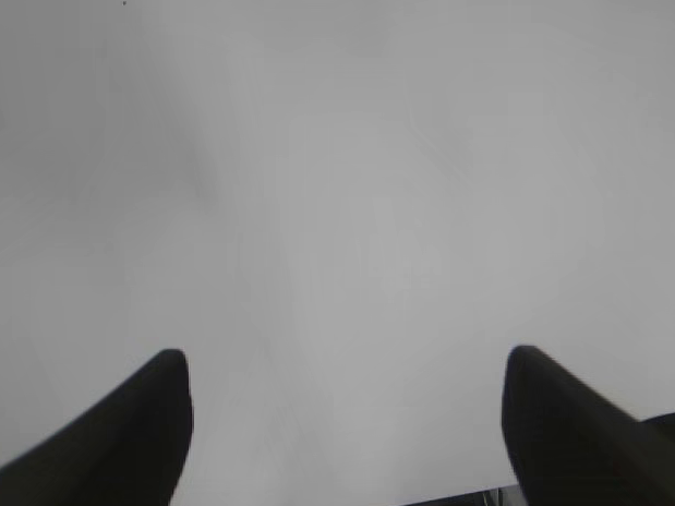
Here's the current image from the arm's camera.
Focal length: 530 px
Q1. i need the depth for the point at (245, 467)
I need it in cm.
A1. Roughly 30.4 centimetres

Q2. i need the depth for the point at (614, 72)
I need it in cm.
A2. Roughly 22.5 centimetres

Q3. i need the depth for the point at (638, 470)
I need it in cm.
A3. Roughly 7.5 centimetres

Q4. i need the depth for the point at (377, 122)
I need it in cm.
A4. Roughly 24.0 centimetres

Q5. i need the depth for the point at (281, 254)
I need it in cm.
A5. Roughly 26.4 centimetres

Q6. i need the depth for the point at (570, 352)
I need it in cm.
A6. Roughly 26.7 centimetres

